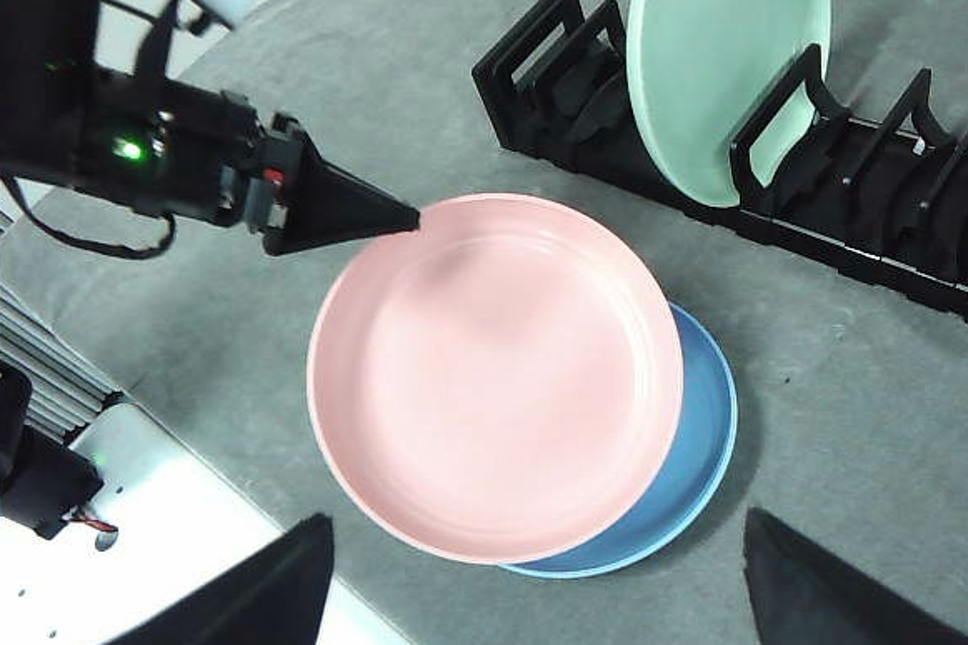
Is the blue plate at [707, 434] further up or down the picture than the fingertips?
Up
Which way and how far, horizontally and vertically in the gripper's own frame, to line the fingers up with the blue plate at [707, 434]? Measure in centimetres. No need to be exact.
Right 10 cm, down 13 cm
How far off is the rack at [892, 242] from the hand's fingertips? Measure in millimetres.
416 mm
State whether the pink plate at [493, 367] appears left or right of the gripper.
Left
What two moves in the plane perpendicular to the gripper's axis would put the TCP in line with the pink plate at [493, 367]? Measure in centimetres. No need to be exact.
Left 3 cm, down 9 cm
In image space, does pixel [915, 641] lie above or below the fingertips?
Below
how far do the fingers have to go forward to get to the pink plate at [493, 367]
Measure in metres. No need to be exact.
0.29 m
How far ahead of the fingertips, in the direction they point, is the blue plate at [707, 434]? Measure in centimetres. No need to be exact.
29 cm
